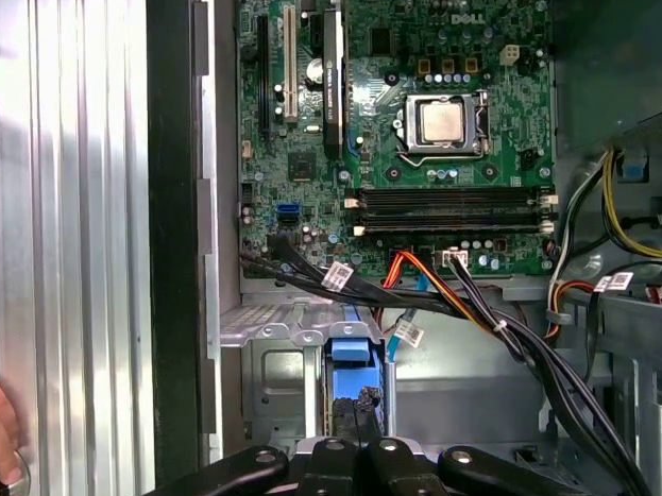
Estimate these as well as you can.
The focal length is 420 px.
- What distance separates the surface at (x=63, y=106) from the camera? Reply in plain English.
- I'd say 34.6 centimetres.
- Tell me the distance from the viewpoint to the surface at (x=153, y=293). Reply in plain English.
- It's 17.0 centimetres away.
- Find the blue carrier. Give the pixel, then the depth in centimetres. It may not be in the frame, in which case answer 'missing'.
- (x=350, y=349), 18.2 centimetres
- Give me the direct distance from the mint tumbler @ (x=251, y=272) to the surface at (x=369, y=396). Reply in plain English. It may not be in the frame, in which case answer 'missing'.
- missing
